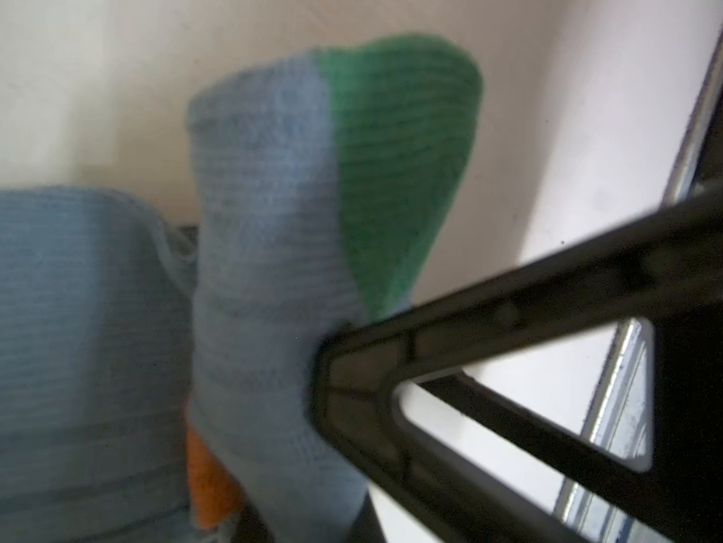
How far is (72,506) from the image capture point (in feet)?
0.233

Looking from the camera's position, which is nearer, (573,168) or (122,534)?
(122,534)

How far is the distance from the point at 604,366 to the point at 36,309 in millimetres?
224

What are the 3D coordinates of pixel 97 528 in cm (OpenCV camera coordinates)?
(-6.0, 5.5, 7.4)

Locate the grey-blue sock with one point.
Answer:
(267,246)

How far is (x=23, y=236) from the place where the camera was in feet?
0.198

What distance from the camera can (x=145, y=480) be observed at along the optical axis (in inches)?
3.09

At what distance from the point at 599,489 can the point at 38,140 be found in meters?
0.146

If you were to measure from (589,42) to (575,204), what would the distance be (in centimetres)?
5.5

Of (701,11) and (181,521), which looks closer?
(181,521)

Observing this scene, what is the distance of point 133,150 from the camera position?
7.1cm

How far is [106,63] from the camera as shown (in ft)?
0.218

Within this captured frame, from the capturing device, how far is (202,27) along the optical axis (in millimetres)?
76

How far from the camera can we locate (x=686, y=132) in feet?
0.648

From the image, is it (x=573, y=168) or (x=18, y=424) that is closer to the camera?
(x=18, y=424)

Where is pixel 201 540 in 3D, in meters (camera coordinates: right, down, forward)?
(-0.042, 0.065, 0.088)

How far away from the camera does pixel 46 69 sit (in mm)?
61
